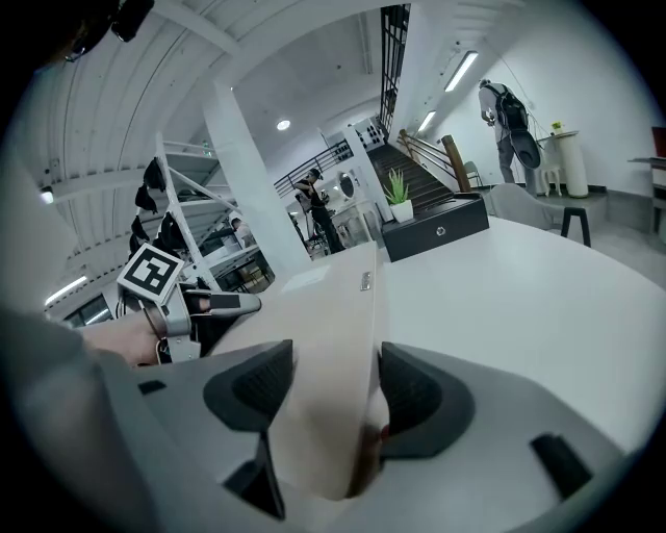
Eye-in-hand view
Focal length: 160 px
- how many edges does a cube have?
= a cube has 12 edges.
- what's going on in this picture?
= a gripper is holding a flat beige object at a white table in a large indoor space, with a staircase and a few people in the background.
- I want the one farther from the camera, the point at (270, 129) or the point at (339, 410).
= point at (270, 129)
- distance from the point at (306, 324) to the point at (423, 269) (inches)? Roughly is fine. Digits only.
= 10
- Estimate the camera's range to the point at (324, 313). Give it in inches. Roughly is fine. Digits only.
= 5
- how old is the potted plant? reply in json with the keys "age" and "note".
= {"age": null, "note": "can't tell the plant's age from a photo"}
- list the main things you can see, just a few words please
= gripper, beige panel, white table, black box, potted plant, stairs, people
